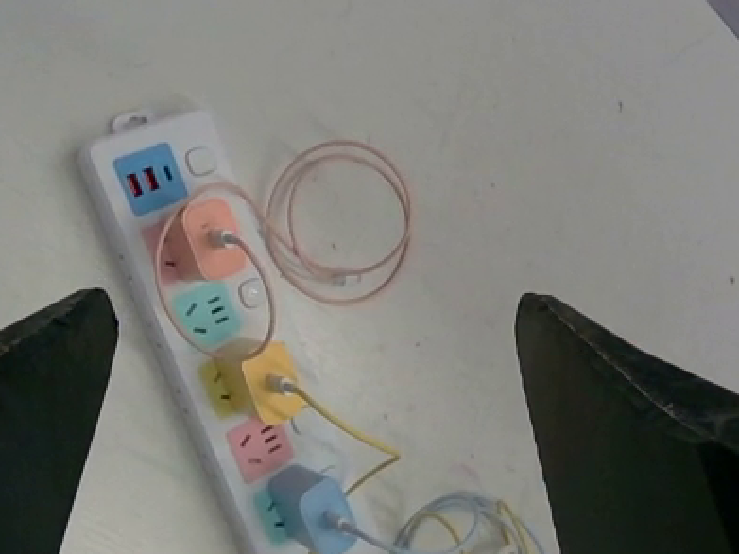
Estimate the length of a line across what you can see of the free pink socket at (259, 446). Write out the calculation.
True span: about 3.4 cm
Edge pixels: (234, 457), (287, 436)
Span in pixels = sqrt((287 - 234)^2 + (457 - 436)^2) = 57 px
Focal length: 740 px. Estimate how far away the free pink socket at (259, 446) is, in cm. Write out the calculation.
Depth = focal length * true span / span in pixels = 740 * 3.4 / 57 = 44.1 cm
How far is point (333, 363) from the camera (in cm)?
49.5
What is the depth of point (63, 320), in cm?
12.5
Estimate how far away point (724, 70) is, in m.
0.716
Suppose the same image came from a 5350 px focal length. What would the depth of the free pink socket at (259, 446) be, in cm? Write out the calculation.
Depth = focal length * true span / span in pixels = 5350 * 3.4 / 57 = 319.1 cm
